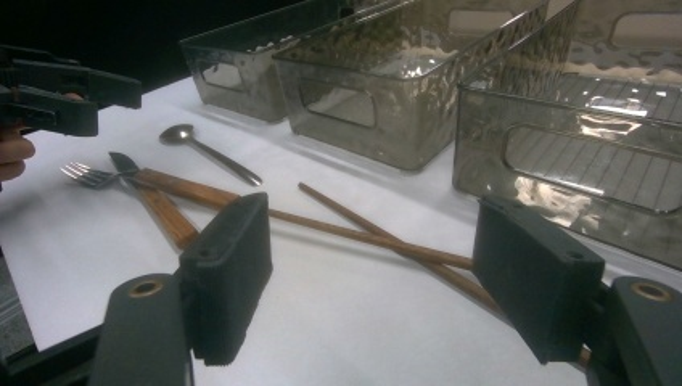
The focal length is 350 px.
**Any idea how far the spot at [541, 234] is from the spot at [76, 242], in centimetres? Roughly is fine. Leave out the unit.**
30

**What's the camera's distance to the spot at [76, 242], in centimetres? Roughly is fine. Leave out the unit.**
26

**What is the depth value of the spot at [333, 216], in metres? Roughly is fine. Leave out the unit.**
0.25

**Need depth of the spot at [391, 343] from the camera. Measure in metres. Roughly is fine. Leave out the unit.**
0.17

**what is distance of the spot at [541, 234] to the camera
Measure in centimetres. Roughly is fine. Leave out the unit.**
7

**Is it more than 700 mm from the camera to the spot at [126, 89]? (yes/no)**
no

